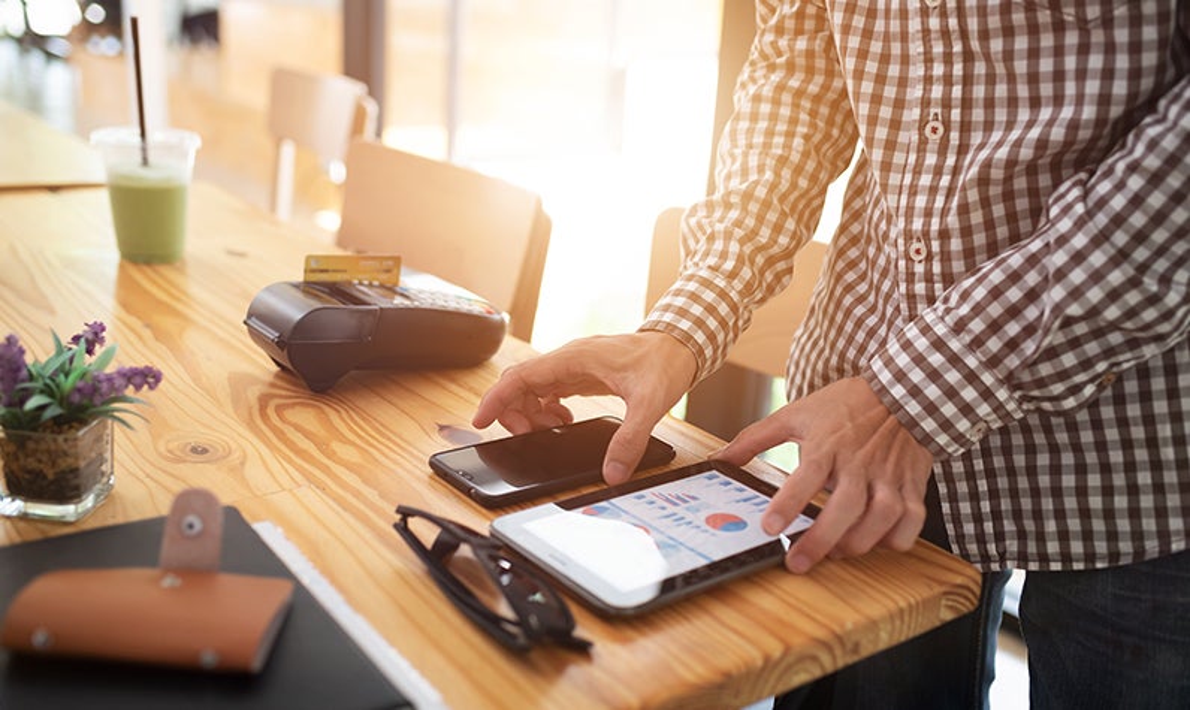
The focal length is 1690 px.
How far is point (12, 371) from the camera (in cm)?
90.1
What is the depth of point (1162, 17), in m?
0.969
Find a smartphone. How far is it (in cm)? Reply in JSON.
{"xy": [537, 462], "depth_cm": 101.7}
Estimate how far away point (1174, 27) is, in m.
0.980
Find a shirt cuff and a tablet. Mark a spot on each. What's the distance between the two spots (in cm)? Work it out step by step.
Shirt cuff: at (939, 387), depth ≈ 97.6 cm
Tablet: at (654, 535), depth ≈ 92.5 cm
Difference in the image plane ≈ 18.5 cm
Depth difference = 97.6 - 92.5 = 5.1 cm
Distance = √(difference in the image plane² + depth difference²) = √(18.5² + 5.1²) = 19.2 cm
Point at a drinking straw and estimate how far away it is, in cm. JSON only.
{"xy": [139, 88], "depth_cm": 142.0}
